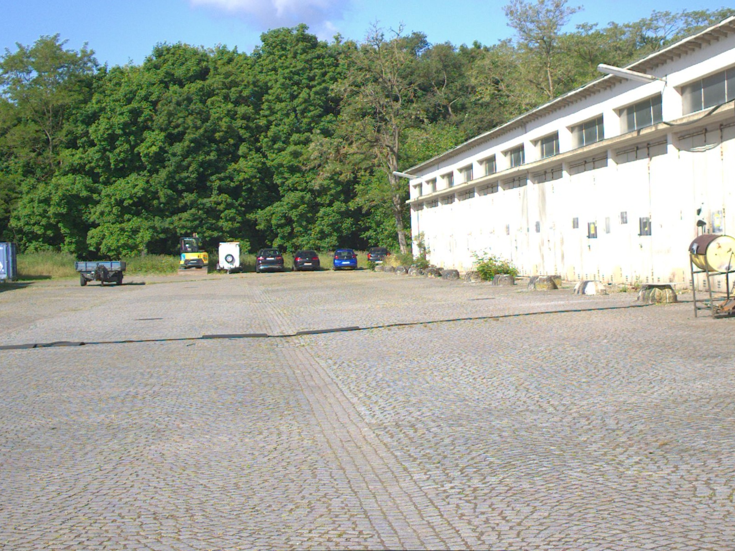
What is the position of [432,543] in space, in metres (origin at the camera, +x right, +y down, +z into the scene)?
(0.34, 1.37, 8.08)

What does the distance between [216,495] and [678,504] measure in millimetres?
2871

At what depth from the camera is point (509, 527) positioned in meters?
8.37

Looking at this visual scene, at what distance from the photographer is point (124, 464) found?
1133 cm

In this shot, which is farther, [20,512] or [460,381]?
[460,381]

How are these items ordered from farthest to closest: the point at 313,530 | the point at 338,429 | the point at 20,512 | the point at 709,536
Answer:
the point at 338,429, the point at 20,512, the point at 313,530, the point at 709,536

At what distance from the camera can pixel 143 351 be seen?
2561 centimetres

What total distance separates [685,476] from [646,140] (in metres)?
31.5

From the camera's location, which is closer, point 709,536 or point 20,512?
point 709,536

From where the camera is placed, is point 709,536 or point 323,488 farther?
point 323,488

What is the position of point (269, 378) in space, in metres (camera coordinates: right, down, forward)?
(-1.19, 1.25, 19.17)

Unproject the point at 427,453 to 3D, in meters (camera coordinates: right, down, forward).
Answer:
(0.45, 1.31, 11.71)

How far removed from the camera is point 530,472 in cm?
1030

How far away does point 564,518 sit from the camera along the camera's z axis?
8.51m

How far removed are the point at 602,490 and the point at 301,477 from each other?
2.22 metres

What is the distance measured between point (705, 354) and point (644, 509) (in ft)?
34.2

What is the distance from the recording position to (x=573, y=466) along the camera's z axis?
10.5 metres

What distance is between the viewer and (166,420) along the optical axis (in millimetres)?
14245

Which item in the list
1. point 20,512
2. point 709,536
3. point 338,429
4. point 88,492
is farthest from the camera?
point 338,429

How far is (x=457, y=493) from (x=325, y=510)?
938mm

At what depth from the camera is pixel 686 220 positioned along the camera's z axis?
37.2 metres

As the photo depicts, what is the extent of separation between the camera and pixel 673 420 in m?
12.7

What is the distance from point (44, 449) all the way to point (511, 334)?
548 inches
